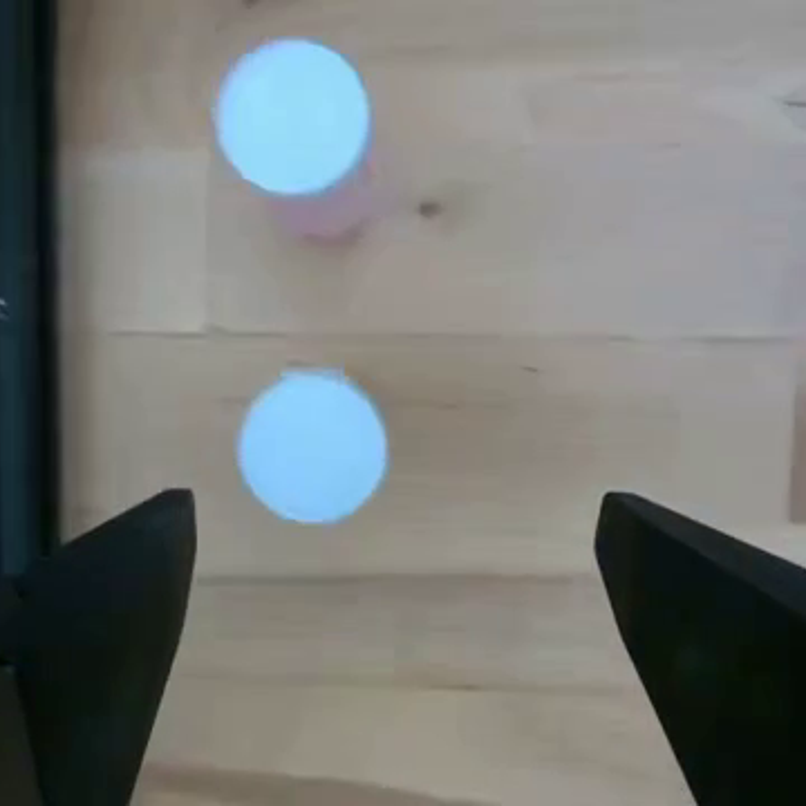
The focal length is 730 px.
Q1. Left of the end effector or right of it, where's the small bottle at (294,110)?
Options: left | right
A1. left

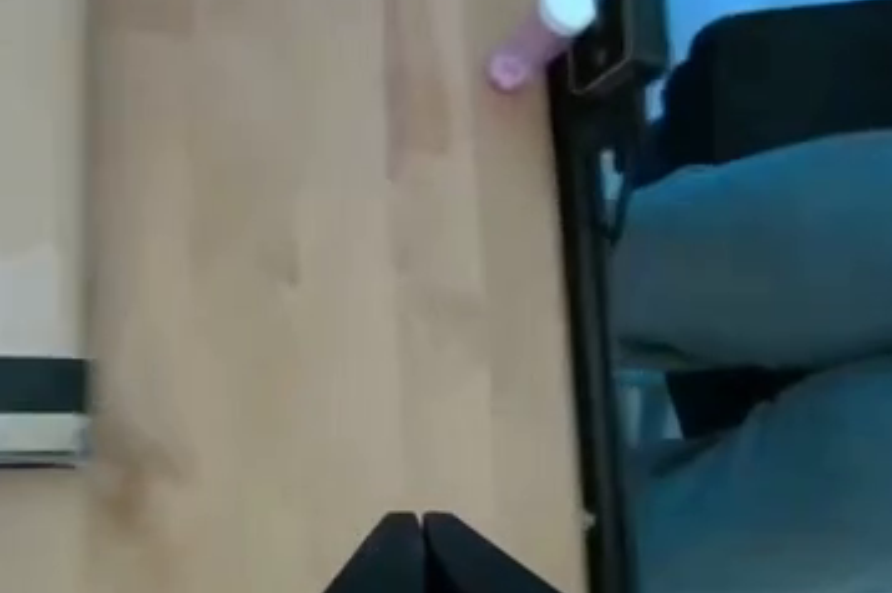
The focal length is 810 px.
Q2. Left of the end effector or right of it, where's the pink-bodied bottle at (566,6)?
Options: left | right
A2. right

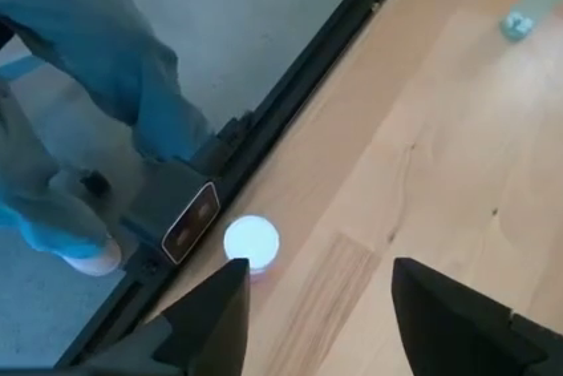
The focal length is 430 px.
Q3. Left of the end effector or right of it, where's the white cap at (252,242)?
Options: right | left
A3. left

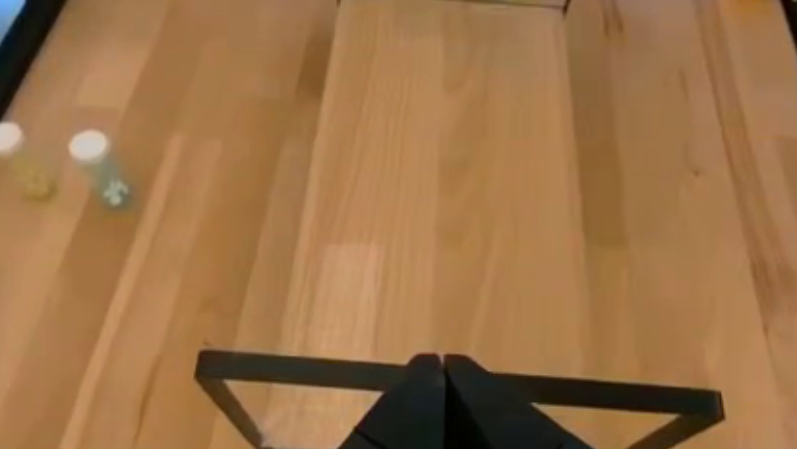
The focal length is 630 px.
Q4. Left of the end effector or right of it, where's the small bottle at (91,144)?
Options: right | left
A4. left

